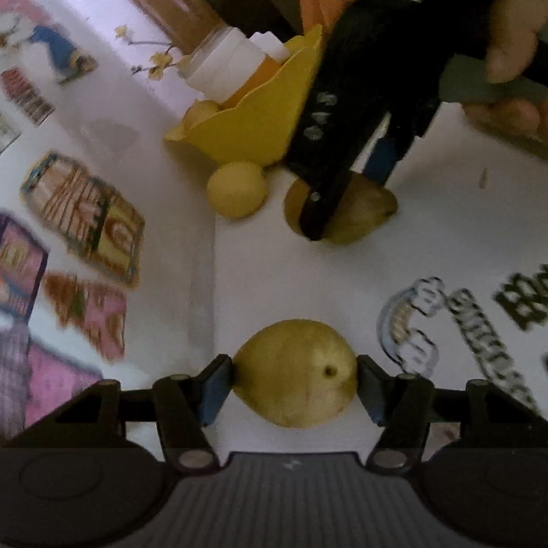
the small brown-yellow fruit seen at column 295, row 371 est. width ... 4.9cm
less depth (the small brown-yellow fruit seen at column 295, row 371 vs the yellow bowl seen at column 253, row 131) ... the small brown-yellow fruit
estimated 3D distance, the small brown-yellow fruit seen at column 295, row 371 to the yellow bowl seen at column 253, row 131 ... 25.9cm
